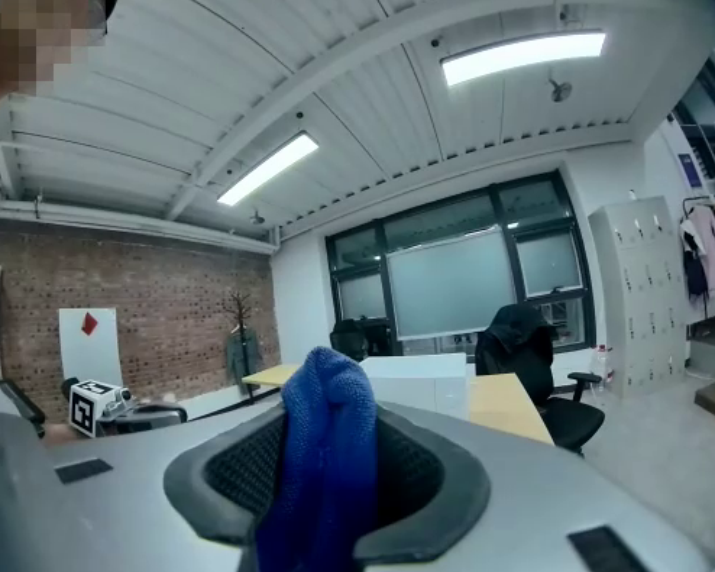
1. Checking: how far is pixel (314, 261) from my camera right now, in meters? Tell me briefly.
The distance between the lens and pixel (314, 261) is 3.790 meters.
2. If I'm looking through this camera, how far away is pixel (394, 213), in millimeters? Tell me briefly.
In camera coordinates, pixel (394, 213) has a depth of 3610 millimeters.
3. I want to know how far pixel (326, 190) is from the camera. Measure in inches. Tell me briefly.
The depth of pixel (326, 190) is 121.7 inches.
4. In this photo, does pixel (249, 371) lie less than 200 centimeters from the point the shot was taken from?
no
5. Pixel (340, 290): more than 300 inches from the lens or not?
no
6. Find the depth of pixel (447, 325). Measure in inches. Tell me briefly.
The distance from the camera to pixel (447, 325) is 124.6 inches.
